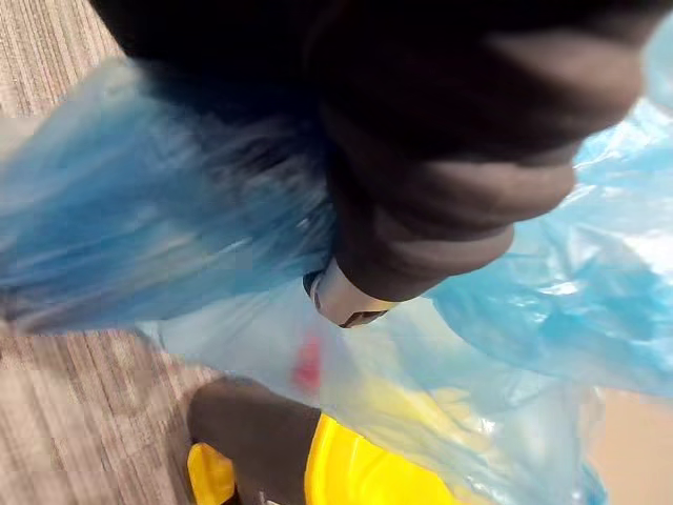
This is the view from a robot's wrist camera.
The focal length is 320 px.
Q1. In terms of distance to the camera, which is greater: the spot at pixel (78, 374) or the spot at pixel (24, 208)?
A1. spot at pixel (78, 374)

Q2. Out of the spot at pixel (255, 174) and the spot at pixel (200, 471), which is closer in?
A2. spot at pixel (255, 174)

Q3. Identify whichever of the spot at pixel (501, 250) and the spot at pixel (290, 278) lies farther from the camera.
A3. spot at pixel (290, 278)

